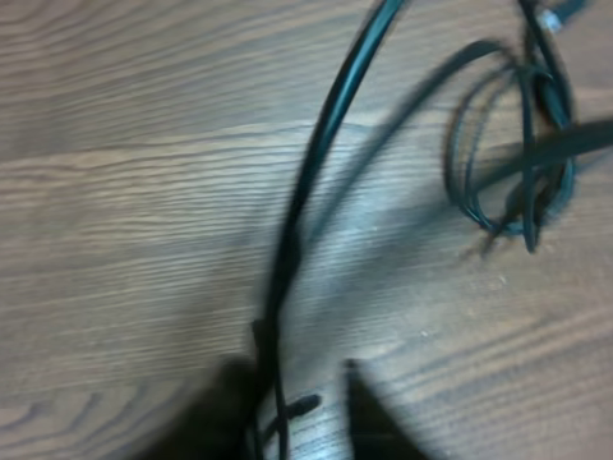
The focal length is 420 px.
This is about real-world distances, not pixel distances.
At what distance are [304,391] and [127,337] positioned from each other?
0.408ft

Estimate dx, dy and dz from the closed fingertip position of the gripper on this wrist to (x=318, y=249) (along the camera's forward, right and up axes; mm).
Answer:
(193, 12, 20)

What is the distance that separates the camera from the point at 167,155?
28.4cm

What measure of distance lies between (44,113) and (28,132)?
1.7cm

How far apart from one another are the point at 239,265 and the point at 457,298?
15.5 cm

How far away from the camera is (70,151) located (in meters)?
0.278

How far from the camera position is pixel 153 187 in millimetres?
282

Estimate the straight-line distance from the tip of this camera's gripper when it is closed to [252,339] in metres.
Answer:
0.192

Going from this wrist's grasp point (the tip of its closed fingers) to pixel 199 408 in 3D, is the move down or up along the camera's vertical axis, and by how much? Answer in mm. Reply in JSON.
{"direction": "down", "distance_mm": 85}

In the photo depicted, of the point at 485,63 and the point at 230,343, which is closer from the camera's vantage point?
the point at 230,343

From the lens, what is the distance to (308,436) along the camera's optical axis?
0.279 m

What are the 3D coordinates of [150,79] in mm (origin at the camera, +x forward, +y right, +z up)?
(287, -109, 105)

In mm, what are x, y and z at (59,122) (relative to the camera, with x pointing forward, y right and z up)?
(279, -170, 74)

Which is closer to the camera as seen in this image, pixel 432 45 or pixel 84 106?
pixel 84 106

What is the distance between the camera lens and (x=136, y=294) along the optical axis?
27.6cm

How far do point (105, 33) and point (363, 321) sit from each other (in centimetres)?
27.0

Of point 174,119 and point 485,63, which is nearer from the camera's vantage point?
point 174,119

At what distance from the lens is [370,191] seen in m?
0.294

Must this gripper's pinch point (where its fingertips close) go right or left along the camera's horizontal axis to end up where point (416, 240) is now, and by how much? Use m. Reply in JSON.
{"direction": "right", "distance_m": 0.081}

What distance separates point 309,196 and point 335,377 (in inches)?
4.94

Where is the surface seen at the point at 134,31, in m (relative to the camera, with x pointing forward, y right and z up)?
(0.288, -0.121, 0.140)

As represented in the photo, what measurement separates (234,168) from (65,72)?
135 mm

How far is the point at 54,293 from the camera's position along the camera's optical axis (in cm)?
27.1

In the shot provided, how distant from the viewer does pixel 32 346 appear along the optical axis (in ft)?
0.878

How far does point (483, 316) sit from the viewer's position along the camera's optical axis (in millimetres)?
295
